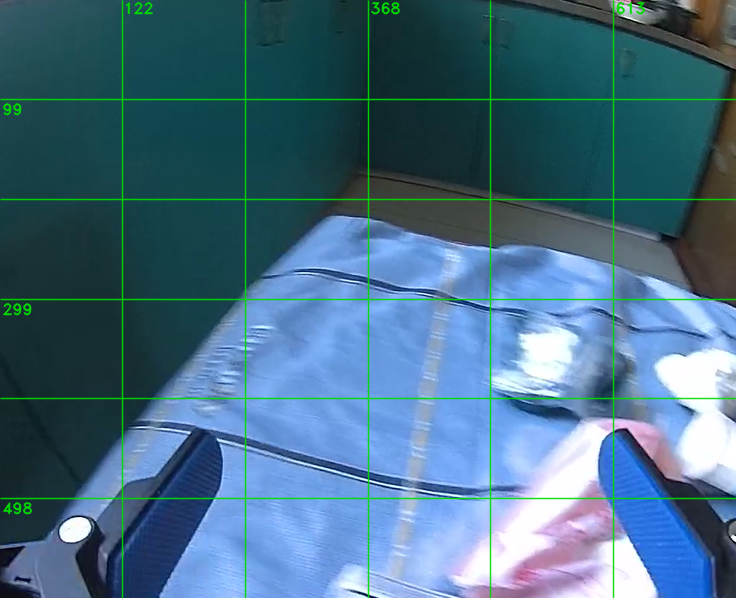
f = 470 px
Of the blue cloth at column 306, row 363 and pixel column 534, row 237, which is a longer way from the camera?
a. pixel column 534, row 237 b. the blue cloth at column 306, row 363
a.
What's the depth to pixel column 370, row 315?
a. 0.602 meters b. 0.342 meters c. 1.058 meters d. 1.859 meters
b.
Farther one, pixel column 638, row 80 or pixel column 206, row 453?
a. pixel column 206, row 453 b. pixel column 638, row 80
b.
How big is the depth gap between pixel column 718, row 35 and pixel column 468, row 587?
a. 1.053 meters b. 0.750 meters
a.
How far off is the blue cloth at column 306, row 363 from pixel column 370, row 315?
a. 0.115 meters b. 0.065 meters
b.
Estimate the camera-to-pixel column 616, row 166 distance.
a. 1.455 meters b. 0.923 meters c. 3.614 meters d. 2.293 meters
a.
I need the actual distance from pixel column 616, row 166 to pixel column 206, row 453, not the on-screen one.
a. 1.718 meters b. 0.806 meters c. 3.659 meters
a.
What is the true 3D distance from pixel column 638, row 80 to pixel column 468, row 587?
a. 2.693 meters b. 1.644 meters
b.
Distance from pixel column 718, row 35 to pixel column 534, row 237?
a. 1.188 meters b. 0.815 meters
a.
